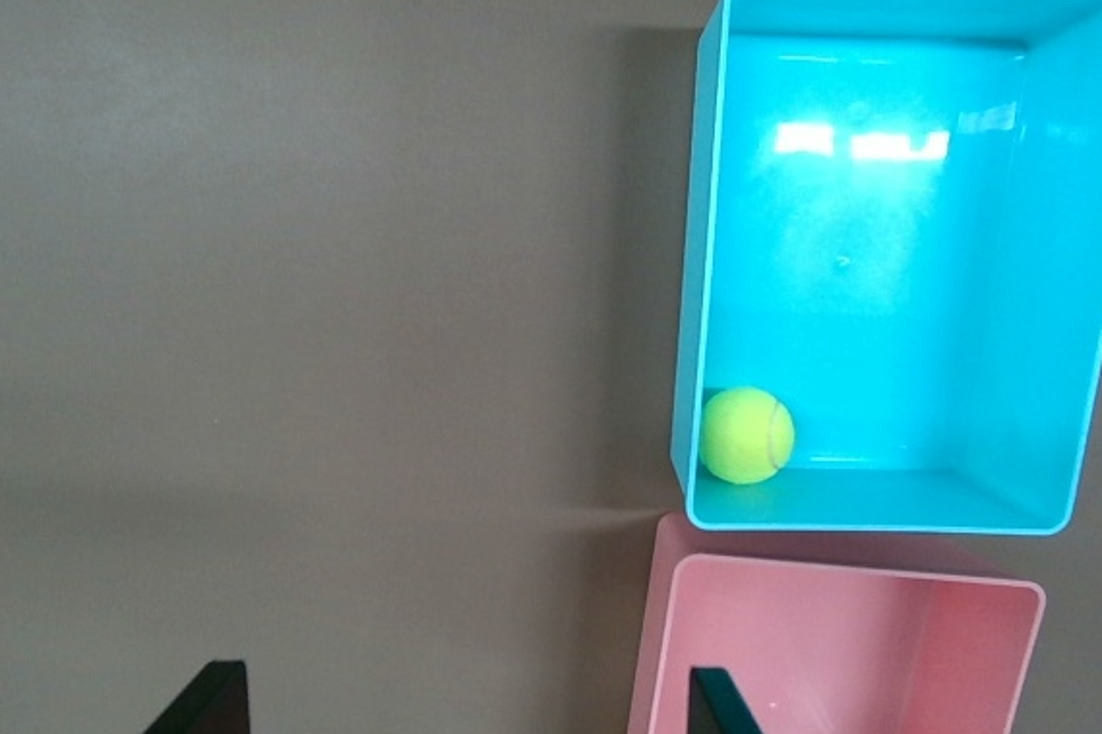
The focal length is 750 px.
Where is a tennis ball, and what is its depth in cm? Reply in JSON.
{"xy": [744, 421], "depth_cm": 50.7}
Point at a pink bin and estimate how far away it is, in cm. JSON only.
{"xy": [878, 657], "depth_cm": 61.1}
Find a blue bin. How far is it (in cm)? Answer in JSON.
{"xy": [917, 134], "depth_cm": 52.1}
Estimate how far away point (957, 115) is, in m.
0.52
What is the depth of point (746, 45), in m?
0.50
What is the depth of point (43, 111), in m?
0.50
